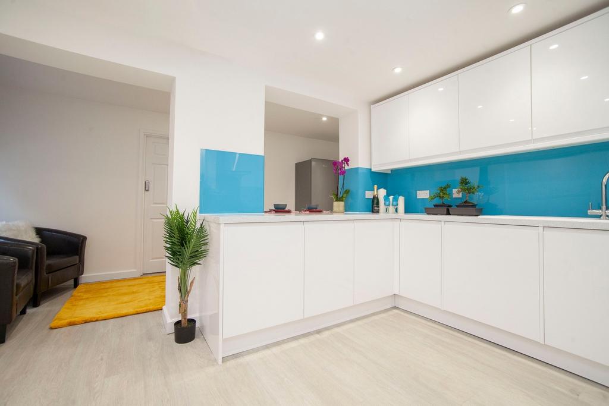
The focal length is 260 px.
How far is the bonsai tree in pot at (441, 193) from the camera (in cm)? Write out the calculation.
Edges: (447, 183), (447, 207)
Actual span ≈ 23.8 cm
Span in the image = 207 - 183 = 24 px
Depth = focal length · actual span / span in the image = 260 · 23.8 / 24 = 257.8 cm
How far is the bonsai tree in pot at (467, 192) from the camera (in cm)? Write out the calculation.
Edges: (464, 176), (464, 206)
Actual span ≈ 28.0 cm
Span in the image = 206 - 176 = 30 px
Depth = focal length · actual span / span in the image = 260 · 28.0 / 30 = 242.7 cm
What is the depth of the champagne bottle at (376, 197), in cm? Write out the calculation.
Edges: (375, 184), (375, 213)
Actual span ≈ 35.9 cm
Span in the image = 213 - 184 = 29 px
Depth = focal length · actual span / span in the image = 260 · 35.9 / 29 = 321.9 cm
